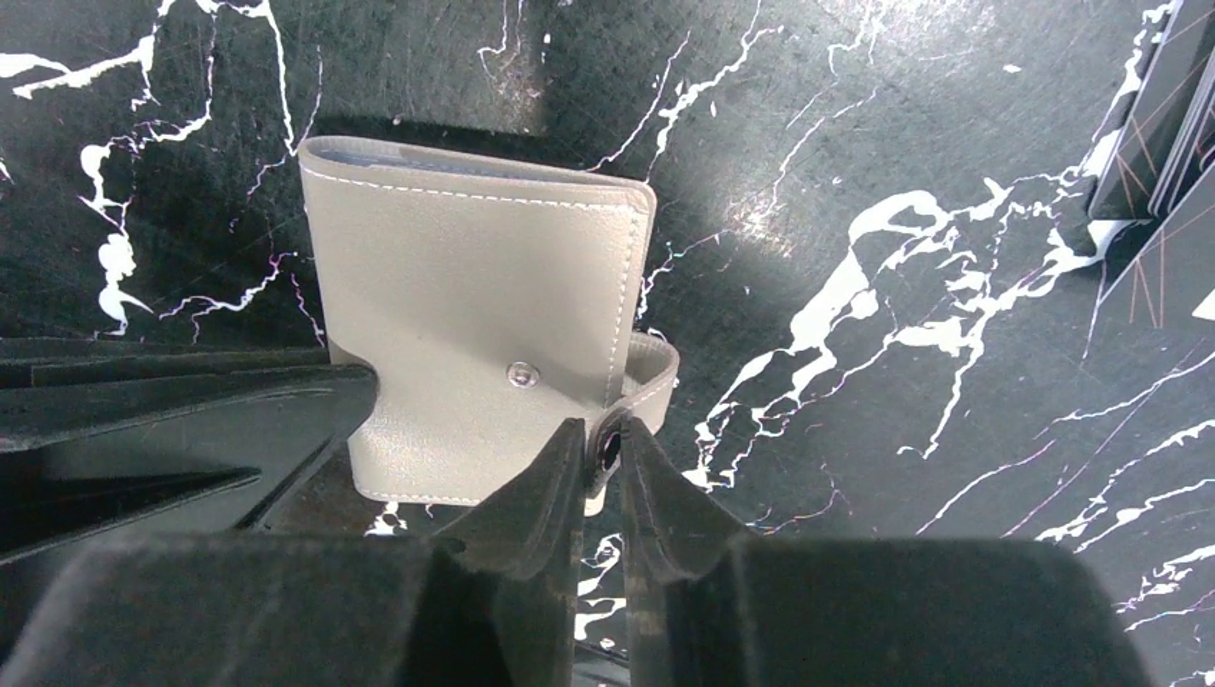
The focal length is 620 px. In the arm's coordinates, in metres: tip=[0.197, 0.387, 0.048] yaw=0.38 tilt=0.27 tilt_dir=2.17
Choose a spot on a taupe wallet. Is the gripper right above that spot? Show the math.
Taupe wallet: at (479, 249)
Spot straight below the gripper: (603, 393)
Offset right in the image ≈ -0.027 m
Offset up in the image ≈ 0.041 m
Image right, in the arm's axes = (cos(yaw), sin(yaw)) = (cos(0.38), sin(0.38)) = (0.929, 0.371)
Image up, in the arm's axes = (-sin(yaw), cos(yaw)) = (-0.371, 0.929)
Move = offset right × image right + offset up × image up = -0.027 × (0.929, 0.371) + 0.041 × (-0.371, 0.929) = (-0.040, 0.028) m
Goal = tip + move = (0.197, 0.387) + (-0.040, 0.028) = (0.157, 0.415) m
Distance to move = √((-0.040)² + 0.028²) = 0.049 m
Lined up (within 0.02 m)? 0.049 ≥ 0.02, so no
